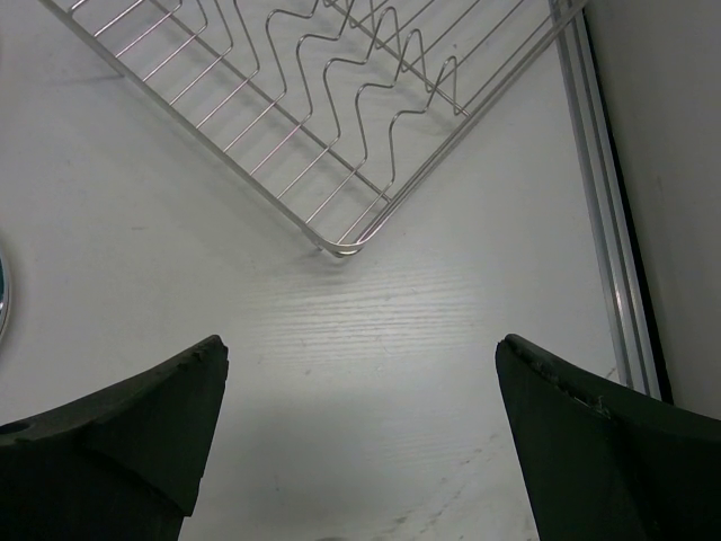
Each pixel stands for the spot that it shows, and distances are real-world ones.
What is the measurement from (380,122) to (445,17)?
0.13 meters

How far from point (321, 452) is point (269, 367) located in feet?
0.25

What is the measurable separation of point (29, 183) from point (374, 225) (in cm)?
27.8

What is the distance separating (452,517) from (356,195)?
0.27 metres

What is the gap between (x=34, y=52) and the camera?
1.216 feet

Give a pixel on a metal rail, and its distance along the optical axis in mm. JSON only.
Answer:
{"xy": [603, 204], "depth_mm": 408}

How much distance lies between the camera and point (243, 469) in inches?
12.79

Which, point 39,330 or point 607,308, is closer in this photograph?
point 39,330

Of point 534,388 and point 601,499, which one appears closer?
point 601,499

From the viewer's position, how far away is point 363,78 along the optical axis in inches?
15.82

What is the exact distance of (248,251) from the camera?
35.8 cm

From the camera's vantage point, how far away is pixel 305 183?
37.5 centimetres

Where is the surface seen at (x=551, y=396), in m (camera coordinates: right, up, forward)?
(0.044, -0.029, 0.104)

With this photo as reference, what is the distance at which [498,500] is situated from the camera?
341 millimetres

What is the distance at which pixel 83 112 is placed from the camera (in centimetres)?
36.5

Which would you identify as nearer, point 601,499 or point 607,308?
point 601,499

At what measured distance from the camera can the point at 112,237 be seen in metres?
0.35

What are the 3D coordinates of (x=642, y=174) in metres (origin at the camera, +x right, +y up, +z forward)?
(0.266, 0.096, 0.422)
